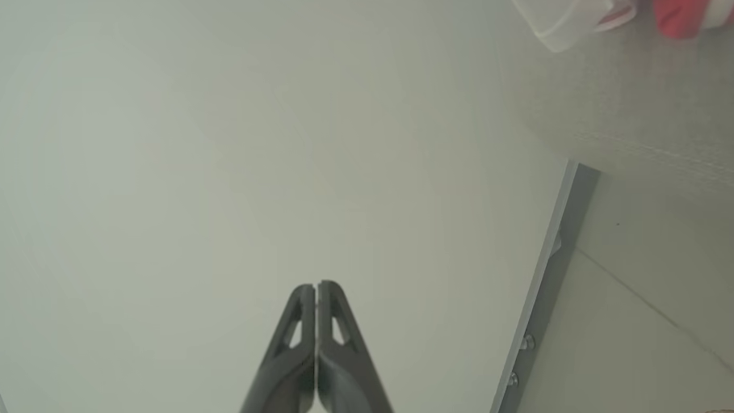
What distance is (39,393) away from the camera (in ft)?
2.516

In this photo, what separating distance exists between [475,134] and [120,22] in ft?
1.964

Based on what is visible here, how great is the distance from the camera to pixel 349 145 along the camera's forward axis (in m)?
0.703

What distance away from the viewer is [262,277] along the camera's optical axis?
0.753 meters

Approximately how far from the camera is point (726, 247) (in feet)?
1.774

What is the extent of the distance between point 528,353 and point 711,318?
0.460m

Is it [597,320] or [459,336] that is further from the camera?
[459,336]

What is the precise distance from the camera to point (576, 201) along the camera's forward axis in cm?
84.9

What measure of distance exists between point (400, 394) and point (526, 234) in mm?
444

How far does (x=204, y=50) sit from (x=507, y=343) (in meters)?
0.815

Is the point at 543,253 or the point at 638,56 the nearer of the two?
the point at 638,56

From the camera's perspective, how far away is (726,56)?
181 millimetres

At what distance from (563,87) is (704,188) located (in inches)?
4.86

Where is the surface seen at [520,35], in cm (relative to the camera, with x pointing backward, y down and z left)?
(-37.1, -14.2, -12.7)

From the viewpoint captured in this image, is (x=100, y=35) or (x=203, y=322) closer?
(x=100, y=35)

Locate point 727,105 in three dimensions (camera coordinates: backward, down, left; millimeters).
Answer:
(-184, -41, -149)

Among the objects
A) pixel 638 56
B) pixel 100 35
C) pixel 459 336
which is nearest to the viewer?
pixel 638 56

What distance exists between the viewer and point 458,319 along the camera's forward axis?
0.834 metres

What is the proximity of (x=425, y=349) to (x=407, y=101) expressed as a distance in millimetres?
509

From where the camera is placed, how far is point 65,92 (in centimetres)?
61.4

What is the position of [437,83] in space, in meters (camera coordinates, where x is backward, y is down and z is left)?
(-0.695, -0.197, -0.111)

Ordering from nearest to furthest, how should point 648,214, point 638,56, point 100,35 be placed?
1. point 638,56
2. point 100,35
3. point 648,214

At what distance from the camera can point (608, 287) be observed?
0.731 metres
